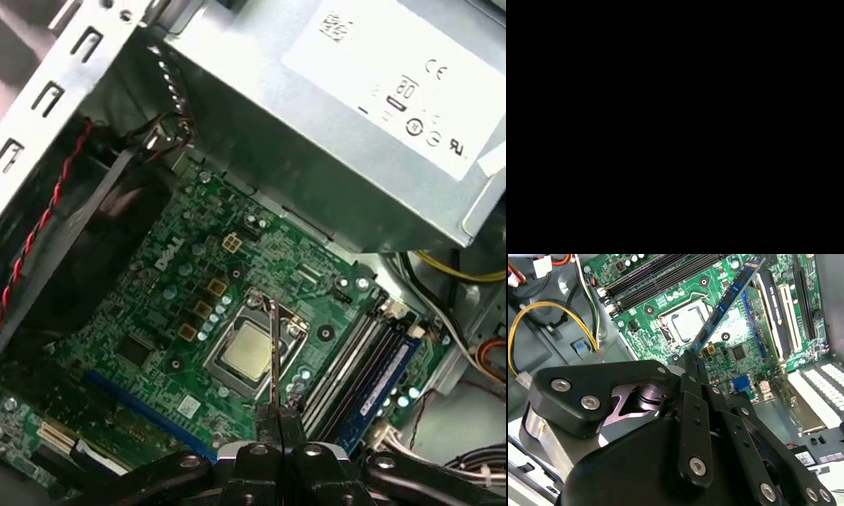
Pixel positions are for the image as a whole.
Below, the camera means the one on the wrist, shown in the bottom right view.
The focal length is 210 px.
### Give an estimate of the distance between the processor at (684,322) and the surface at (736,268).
Roughly 0.086 meters.

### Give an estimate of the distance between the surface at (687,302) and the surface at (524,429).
Roughly 0.222 meters.

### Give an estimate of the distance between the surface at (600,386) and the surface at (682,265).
Roughly 0.207 meters.

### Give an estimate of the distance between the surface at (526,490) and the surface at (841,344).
Roughly 0.388 meters.

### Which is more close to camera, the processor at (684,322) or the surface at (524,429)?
The surface at (524,429).

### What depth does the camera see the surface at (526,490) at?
Roughly 0.205 meters.

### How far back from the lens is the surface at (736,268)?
Roughly 0.236 meters.

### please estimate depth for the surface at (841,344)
Roughly 0.252 meters.

